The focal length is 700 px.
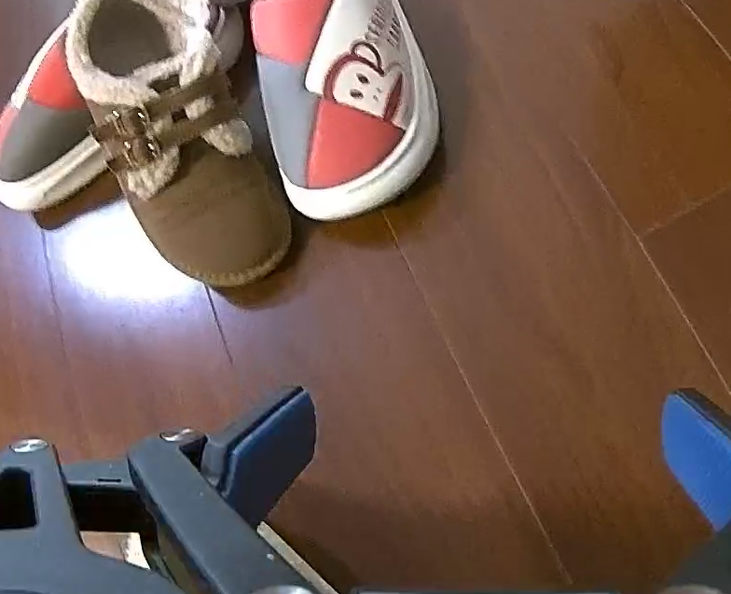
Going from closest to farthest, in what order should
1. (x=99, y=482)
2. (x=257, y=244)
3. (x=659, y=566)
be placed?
1. (x=99, y=482)
2. (x=659, y=566)
3. (x=257, y=244)

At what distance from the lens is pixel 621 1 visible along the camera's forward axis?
0.489 m

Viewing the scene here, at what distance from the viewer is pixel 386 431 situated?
44.7 centimetres

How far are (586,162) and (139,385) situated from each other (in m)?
0.364

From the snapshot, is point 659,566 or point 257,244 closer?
point 659,566

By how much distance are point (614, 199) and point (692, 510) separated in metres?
0.212

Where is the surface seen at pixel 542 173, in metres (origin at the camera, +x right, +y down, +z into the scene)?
(0.121, -0.085, 0.466)

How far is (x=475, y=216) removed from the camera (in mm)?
471

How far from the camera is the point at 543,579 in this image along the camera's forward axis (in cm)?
39.3

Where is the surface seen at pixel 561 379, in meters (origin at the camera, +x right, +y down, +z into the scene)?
(0.121, 0.052, 0.424)

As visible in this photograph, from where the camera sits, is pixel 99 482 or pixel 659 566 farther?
pixel 659 566

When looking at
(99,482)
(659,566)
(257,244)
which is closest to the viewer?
(99,482)

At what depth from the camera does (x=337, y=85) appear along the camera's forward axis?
17.27 inches

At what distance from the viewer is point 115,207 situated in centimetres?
56.2

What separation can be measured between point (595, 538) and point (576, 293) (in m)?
0.158

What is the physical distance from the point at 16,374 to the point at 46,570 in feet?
1.800

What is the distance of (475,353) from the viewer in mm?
444

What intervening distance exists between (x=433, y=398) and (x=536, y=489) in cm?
8.7

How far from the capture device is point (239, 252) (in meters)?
0.475

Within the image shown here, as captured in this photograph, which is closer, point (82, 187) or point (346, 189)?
point (346, 189)

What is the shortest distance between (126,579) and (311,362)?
0.406 m

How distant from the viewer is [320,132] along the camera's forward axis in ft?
1.455

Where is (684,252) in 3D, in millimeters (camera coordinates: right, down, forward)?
(207, -28, 422)
